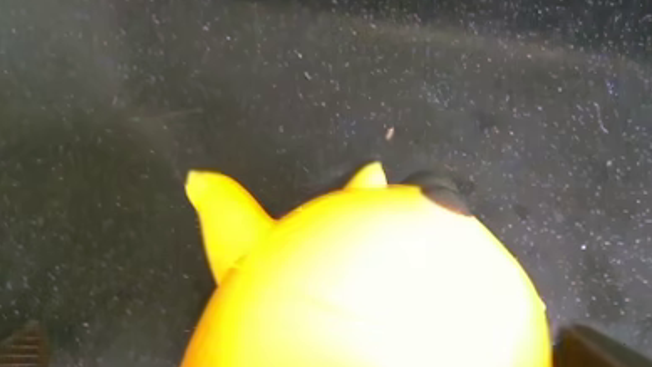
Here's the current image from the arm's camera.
Please estimate how far the spot at pixel x=250, y=148 lies from the spot at pixel x=639, y=36. Answer in cm. Leave out the unit.
Answer: 16.1
Please estimate how far the spot at pixel x=647, y=121 lies from the spot at pixel x=379, y=76. Answer in cm. Leave out the unit.
Answer: 10.5
Please estimate how far the spot at pixel x=575, y=74 lies from the spot at pixel x=595, y=255. Answer in cm. Leave out the unit.
Answer: 7.1
Camera distance of the spot at pixel x=379, y=76, in cm? Leave out the unit.
Answer: 22.1
distance from camera to the spot at pixel x=575, y=74, in cm? Leave out the unit.
Answer: 22.7
I'd like the distance from the camera to the spot at pixel x=250, y=148. Answer in cm. Leave out the unit.
Answer: 21.2
